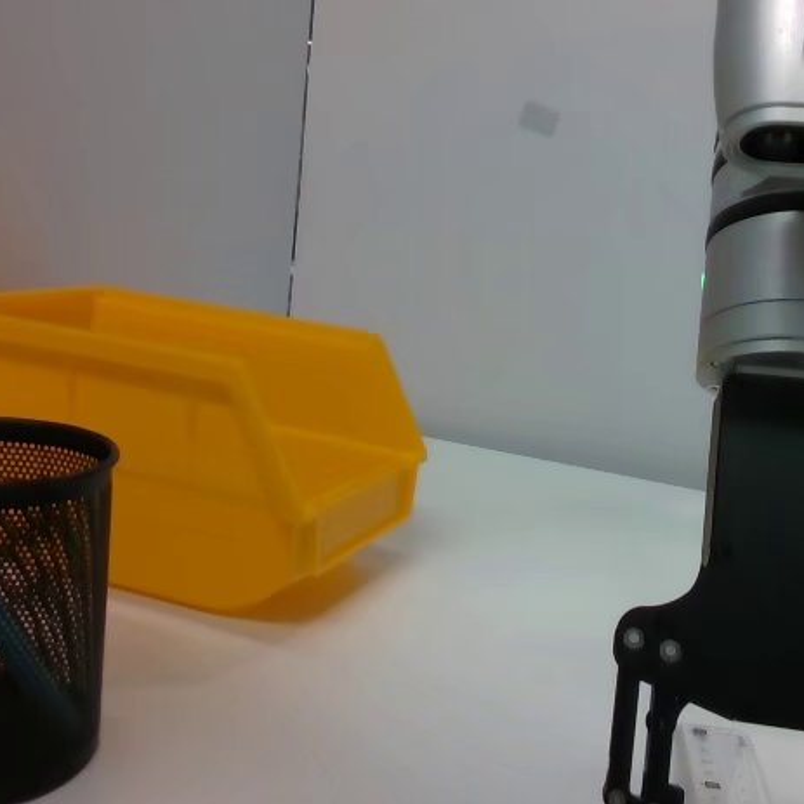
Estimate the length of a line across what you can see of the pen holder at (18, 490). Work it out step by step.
Physical size: about 12.6 cm
Edge pixels: (20, 421), (20, 801)
Apparent size = 801 - 421 = 380 px
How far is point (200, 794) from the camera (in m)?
0.35
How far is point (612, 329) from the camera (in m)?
0.83
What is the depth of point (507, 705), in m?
0.43
